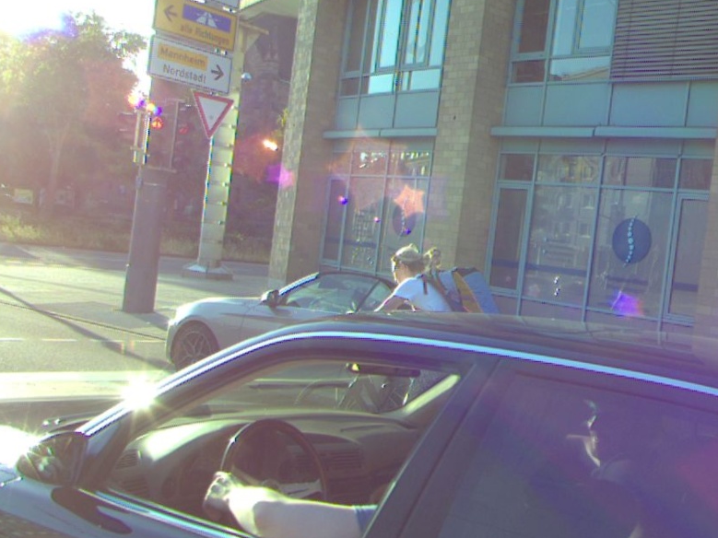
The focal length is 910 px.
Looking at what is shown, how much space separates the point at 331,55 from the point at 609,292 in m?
9.14

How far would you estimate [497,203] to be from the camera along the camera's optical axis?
1607cm

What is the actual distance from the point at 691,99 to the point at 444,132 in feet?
14.9

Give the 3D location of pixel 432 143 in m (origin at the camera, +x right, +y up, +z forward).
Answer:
(1.45, 2.34, 17.56)

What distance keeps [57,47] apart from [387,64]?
115 ft

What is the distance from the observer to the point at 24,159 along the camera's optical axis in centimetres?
6945

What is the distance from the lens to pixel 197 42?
1556 cm

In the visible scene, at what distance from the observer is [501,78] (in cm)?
1596

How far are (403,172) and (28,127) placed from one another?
164 ft

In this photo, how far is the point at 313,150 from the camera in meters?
20.3

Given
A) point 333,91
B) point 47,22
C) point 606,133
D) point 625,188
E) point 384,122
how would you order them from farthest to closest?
point 47,22, point 333,91, point 384,122, point 625,188, point 606,133

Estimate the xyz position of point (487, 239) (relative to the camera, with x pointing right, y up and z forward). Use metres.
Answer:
(2.30, 0.50, 16.11)

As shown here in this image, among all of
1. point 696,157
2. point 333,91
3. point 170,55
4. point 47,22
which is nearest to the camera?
point 696,157

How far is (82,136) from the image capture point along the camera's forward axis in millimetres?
65209

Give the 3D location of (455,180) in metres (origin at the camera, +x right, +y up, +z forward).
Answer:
(1.71, 1.51, 15.87)

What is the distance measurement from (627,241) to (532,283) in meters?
2.08

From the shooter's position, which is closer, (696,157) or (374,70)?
(696,157)

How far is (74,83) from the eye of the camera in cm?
5259

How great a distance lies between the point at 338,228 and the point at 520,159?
4940 mm

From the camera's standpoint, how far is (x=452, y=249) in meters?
15.8

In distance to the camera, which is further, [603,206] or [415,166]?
[415,166]

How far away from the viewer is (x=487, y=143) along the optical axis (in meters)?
15.9

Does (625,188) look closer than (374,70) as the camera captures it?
Yes
